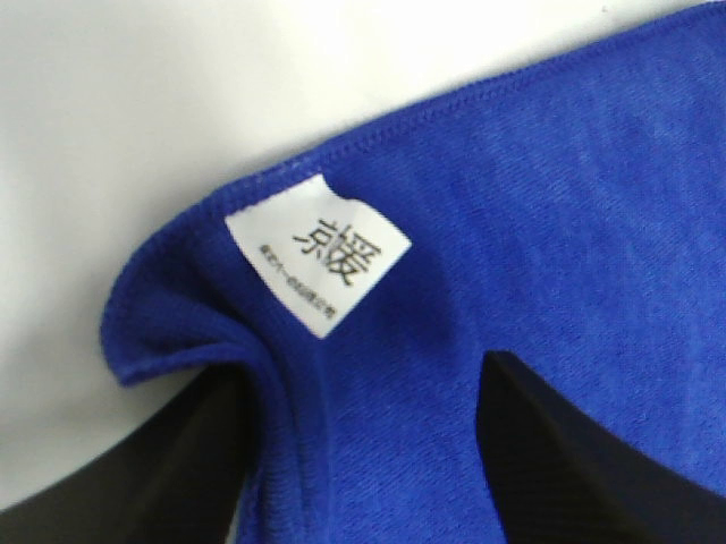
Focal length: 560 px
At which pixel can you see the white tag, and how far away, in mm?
319,255, 118 mm

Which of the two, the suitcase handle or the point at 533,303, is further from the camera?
I can't see the suitcase handle here.

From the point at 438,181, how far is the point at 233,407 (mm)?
I get 68 mm.

